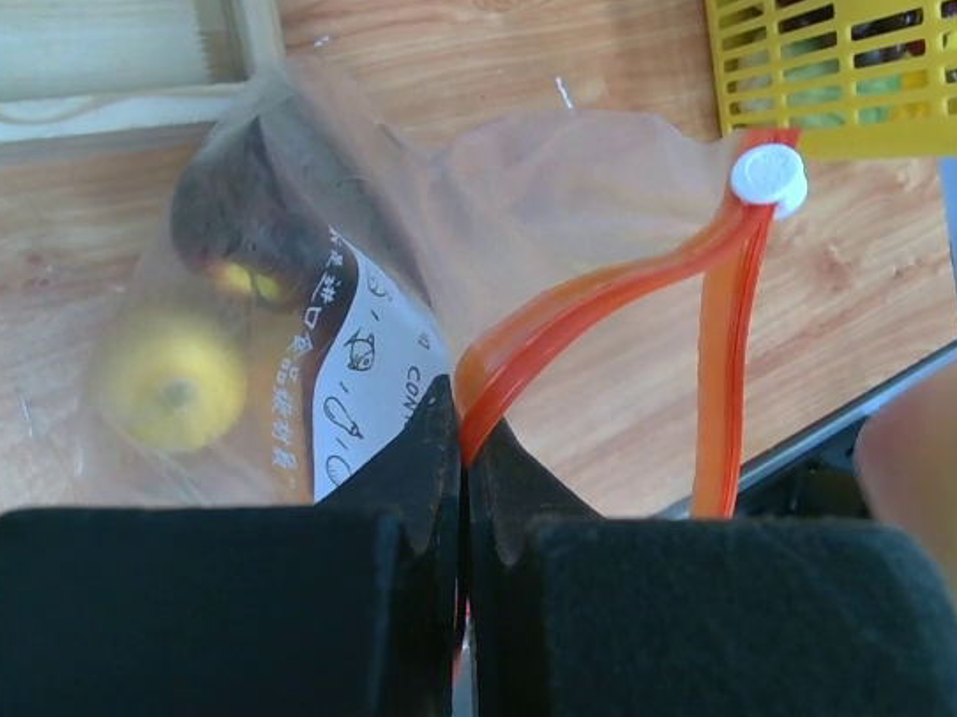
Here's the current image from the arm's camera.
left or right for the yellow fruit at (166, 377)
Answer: left
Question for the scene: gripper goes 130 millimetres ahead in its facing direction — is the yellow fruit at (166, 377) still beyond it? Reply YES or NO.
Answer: NO
